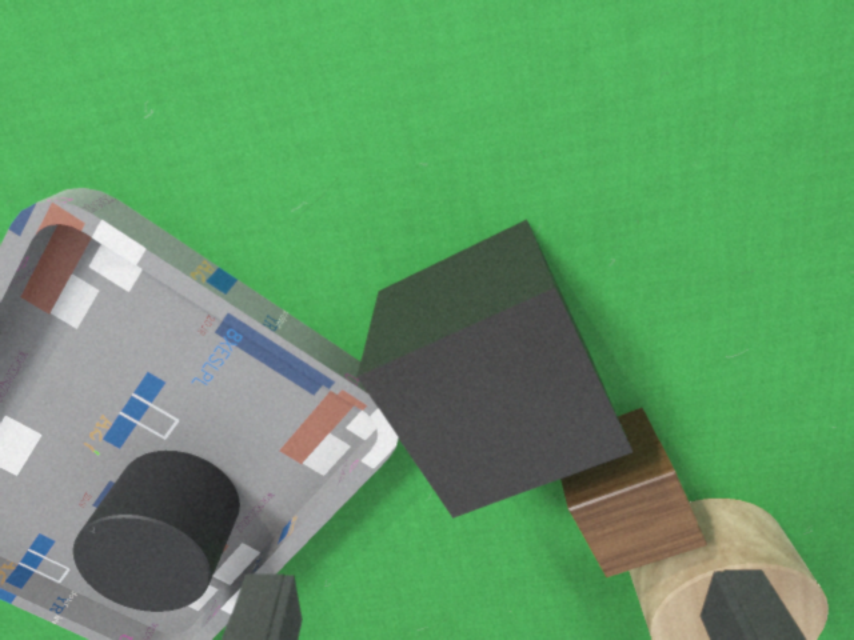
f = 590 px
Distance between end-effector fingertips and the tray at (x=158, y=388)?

Approximately 0.124 m

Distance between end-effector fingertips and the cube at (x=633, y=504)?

Approximately 0.074 m

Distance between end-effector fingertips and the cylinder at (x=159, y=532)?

Approximately 0.110 m

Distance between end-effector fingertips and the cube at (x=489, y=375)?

Approximately 0.042 m

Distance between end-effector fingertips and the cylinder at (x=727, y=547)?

Approximately 0.112 m

